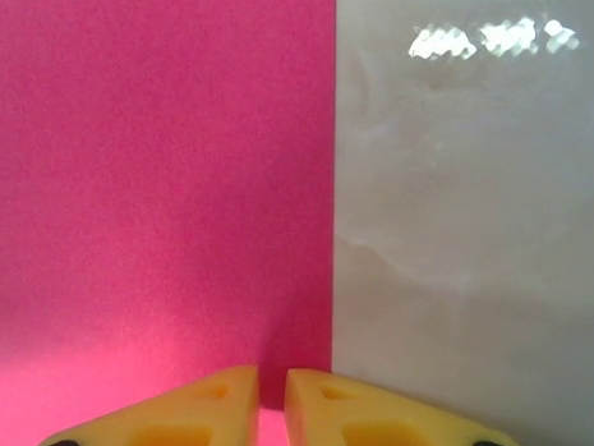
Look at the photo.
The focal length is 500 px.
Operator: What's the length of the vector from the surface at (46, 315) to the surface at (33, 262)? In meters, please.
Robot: 0.013 m
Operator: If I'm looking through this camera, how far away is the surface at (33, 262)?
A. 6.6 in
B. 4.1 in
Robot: B. 4.1 in
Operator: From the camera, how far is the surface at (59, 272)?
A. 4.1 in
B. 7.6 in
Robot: A. 4.1 in
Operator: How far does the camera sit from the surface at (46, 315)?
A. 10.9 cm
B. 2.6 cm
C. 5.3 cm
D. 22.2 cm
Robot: A. 10.9 cm
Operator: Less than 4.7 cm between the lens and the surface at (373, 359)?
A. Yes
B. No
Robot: B. No
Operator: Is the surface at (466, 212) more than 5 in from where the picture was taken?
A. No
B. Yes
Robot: A. No
